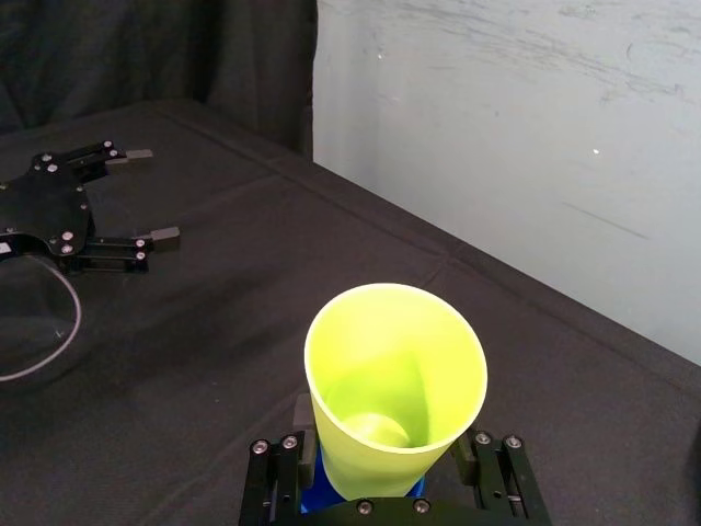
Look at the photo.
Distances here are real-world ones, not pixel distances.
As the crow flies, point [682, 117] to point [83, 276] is 27 inches.
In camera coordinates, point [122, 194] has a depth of 20 inches.
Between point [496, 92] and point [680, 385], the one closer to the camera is point [680, 385].
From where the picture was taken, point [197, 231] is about 19 inches away.
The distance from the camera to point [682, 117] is 20 inches.
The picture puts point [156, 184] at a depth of 21 inches.
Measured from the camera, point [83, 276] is 16 inches away.
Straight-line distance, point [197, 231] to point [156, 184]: 5 inches.
